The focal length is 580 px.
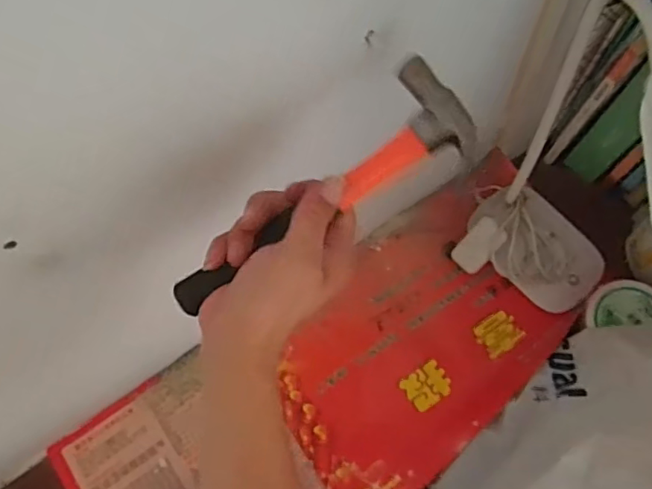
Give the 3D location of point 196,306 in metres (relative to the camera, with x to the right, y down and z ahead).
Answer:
(-0.088, 0.043, 0.400)

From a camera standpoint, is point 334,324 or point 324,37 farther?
point 334,324

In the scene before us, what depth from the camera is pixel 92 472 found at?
2.099 feet

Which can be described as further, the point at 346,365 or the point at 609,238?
the point at 609,238

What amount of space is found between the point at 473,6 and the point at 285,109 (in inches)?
8.64

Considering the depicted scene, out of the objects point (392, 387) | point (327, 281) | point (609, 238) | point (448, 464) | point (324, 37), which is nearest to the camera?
point (327, 281)

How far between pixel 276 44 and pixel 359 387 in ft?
1.299

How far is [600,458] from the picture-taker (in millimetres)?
479

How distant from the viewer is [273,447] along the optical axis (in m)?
0.364

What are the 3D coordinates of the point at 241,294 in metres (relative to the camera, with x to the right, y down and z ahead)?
(-0.053, 0.032, 0.366)

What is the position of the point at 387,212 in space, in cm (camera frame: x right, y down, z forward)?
(7.9, -3.9, 73.4)

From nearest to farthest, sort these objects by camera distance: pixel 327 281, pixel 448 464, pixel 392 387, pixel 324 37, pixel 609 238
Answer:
pixel 327 281
pixel 324 37
pixel 448 464
pixel 392 387
pixel 609 238

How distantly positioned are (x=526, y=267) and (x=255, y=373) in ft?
1.407

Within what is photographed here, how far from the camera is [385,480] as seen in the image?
1.974 ft

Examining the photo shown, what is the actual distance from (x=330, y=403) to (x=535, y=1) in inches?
18.11

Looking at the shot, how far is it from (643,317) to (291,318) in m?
0.442

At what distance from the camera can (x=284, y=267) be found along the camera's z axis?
35.9cm

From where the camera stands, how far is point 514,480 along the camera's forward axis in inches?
20.66

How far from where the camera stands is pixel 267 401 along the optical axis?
0.365 metres

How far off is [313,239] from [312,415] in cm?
34.0

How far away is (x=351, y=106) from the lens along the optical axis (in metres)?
0.446

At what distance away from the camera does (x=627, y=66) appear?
0.564 metres
